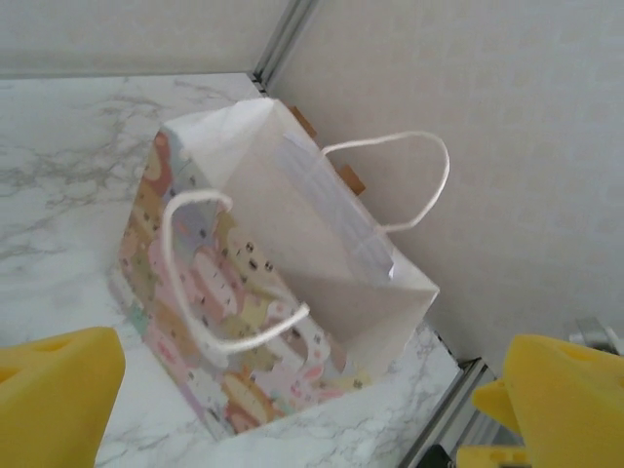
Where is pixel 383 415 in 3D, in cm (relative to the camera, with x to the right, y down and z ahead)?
(10.2, 25.7, 53.2)

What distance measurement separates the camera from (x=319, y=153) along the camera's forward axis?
1.030 ft

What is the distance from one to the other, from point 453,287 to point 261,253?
1.848 feet

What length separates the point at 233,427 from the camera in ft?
1.202

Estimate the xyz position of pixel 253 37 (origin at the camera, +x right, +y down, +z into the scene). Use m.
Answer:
(-0.111, -0.380, 0.741)

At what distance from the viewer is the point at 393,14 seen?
0.624 m

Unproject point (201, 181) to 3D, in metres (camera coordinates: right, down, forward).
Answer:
(-0.068, -0.032, 0.238)

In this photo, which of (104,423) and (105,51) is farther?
(105,51)

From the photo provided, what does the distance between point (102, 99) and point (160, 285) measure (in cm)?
37.9

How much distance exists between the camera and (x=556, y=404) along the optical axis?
0.248ft

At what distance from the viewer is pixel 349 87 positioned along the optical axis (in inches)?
28.34

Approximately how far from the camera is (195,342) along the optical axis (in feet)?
1.097

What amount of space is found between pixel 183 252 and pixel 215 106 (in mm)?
472

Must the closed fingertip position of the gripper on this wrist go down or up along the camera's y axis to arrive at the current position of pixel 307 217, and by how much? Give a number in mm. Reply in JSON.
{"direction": "up", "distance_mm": 43}

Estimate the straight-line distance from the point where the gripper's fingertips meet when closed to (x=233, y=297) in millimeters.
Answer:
178

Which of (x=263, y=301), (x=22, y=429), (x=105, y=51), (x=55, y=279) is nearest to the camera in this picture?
(x=22, y=429)

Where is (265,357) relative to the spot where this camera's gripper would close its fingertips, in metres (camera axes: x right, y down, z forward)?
(-0.033, 0.060, 0.178)

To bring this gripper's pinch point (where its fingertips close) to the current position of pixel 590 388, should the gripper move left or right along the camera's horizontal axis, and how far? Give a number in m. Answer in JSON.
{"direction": "right", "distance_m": 0.048}

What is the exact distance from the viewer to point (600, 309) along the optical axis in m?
0.555

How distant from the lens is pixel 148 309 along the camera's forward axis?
0.372 metres

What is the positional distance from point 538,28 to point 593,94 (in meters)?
0.112

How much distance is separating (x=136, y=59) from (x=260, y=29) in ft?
0.807

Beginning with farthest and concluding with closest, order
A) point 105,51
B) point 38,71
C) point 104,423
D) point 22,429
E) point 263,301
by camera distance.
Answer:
point 105,51, point 38,71, point 263,301, point 104,423, point 22,429

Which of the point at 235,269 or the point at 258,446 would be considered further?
the point at 258,446

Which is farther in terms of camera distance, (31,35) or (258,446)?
(31,35)

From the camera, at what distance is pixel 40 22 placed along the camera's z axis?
0.487 m

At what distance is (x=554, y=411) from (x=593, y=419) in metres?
0.011
